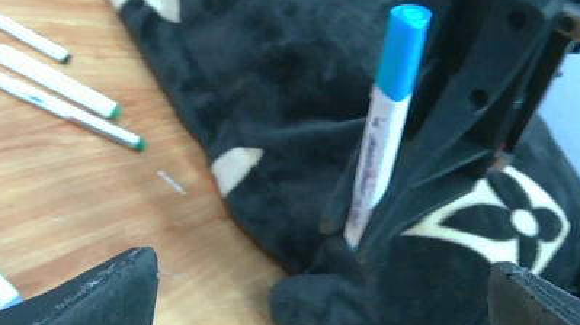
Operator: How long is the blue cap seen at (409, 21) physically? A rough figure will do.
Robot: Roughly 3 cm
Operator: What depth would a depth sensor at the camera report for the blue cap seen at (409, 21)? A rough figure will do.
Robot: Roughly 17 cm
